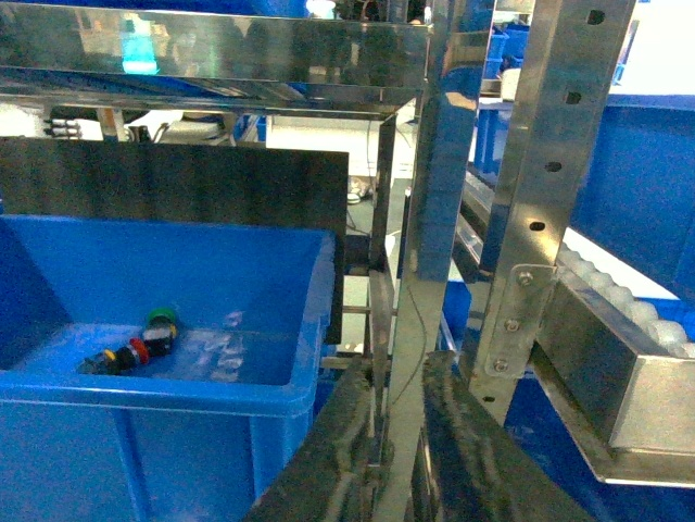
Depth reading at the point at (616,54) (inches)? roughly 11.1 in
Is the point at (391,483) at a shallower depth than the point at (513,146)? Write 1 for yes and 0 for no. 0
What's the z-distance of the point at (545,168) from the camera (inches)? roughly 12.5 in
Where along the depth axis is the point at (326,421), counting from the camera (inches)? roughly 3.0 in
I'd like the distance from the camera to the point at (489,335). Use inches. roughly 15.6 in
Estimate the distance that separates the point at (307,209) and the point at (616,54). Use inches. roughly 15.7 in
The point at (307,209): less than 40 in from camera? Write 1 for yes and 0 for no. 1
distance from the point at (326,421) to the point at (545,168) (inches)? roughly 11.7 in
